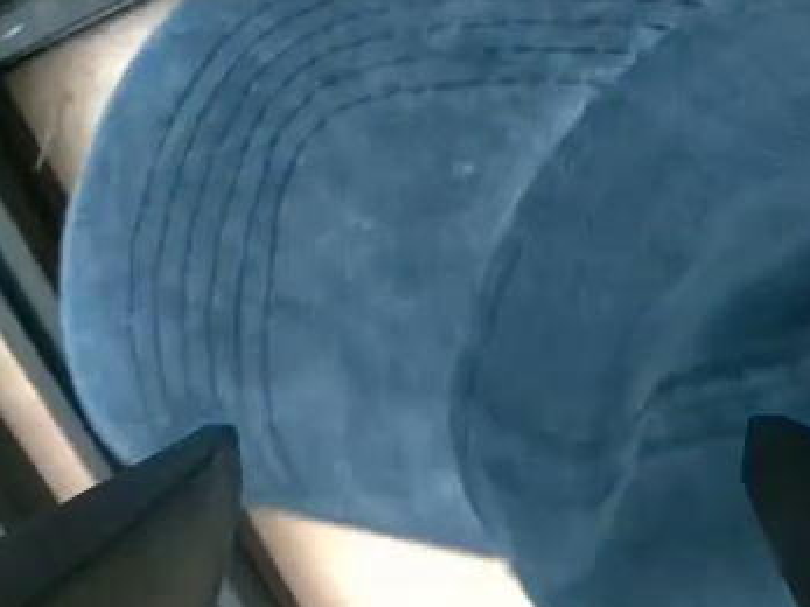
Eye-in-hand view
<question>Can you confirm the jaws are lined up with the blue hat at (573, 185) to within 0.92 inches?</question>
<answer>No.</answer>
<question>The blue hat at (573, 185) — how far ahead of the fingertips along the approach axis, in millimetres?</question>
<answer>Estimated 10 millimetres.</answer>
